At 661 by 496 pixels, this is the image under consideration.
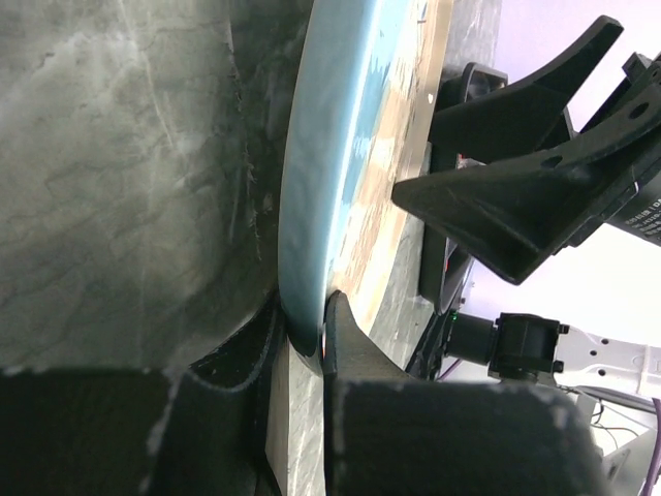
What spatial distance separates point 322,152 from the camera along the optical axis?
96mm

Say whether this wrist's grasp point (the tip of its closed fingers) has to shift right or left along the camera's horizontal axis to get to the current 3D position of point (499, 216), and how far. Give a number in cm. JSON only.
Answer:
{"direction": "right", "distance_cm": 9.0}

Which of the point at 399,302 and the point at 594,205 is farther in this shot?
the point at 399,302

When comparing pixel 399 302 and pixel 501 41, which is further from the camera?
pixel 501 41

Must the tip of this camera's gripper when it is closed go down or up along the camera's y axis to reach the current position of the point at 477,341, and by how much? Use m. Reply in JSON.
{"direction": "down", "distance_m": 0.102}

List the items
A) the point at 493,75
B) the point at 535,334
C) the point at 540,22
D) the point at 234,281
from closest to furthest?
the point at 234,281, the point at 493,75, the point at 535,334, the point at 540,22

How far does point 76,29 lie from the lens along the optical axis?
82 millimetres

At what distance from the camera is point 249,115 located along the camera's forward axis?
0.440 ft

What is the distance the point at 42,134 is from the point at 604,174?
19.3 cm

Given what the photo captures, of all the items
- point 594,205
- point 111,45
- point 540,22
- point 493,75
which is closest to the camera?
point 111,45

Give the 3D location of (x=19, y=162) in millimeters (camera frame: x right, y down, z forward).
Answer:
(-60, -17, 77)

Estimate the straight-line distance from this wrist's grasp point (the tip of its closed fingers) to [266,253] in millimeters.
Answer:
26

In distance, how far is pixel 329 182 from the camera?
3.86 inches

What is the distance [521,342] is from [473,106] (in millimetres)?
348

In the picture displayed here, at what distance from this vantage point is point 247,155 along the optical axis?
0.137 m

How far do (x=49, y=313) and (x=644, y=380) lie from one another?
21.45 inches

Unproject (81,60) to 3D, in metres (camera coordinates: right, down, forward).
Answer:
(-0.052, -0.040, 0.084)

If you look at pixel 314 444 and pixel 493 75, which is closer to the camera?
pixel 314 444

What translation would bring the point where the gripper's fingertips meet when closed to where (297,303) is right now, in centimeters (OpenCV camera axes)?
(-0.3, -0.2, -3.2)

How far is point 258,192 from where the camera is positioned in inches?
5.76

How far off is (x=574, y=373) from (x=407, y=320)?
9.16 inches

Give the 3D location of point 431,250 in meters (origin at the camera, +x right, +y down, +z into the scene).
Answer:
(0.096, 0.000, 0.382)

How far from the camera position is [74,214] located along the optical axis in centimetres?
8.8

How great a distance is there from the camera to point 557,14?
57.9 cm

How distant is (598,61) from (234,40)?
0.212 meters

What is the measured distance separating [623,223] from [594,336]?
332mm

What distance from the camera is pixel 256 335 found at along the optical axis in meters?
0.098
